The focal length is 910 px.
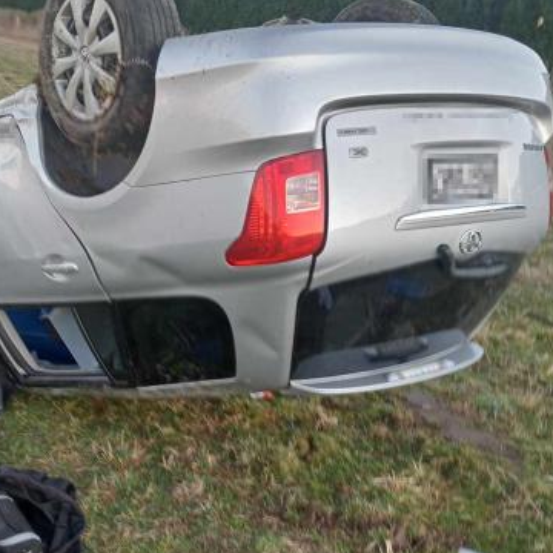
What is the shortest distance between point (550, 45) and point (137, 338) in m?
19.4

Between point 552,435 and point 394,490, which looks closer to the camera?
point 394,490

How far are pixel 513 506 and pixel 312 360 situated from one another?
970 mm

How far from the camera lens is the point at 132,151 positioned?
2.85 m

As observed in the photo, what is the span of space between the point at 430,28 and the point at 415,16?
0.77 metres

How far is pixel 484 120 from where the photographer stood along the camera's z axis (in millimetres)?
2971

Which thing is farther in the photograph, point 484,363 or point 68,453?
point 484,363

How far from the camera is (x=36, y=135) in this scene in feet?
10.4

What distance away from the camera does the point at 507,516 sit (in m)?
3.18

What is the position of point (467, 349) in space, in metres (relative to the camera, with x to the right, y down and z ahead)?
(0.66, 0.26, 3.23)

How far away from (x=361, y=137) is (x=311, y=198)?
0.80ft

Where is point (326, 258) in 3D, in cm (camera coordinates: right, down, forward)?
(14, -5, 266)

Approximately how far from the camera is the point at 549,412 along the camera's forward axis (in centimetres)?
410

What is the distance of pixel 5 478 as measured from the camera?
8.82 feet

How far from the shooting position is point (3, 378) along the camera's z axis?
3.64 metres

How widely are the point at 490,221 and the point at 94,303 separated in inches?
52.5

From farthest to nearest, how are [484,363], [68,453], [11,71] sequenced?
[11,71] > [484,363] > [68,453]

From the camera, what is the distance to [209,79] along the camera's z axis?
262cm

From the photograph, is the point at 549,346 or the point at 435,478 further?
the point at 549,346

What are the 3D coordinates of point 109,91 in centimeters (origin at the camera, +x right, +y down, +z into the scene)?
(-52, -58, 287)

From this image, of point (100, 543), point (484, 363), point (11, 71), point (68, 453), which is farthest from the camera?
point (11, 71)

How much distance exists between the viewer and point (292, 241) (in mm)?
2612

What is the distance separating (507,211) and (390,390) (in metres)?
1.31
